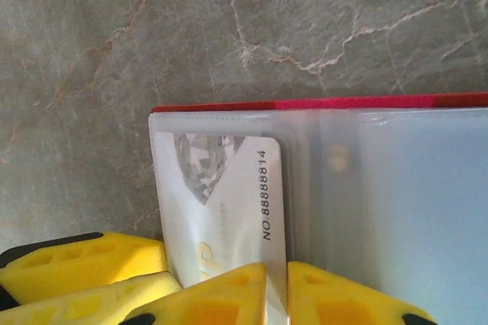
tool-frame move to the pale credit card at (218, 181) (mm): left: 18, then up: 21, then forward: 18
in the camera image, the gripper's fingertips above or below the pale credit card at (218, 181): below
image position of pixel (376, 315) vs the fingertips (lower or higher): lower
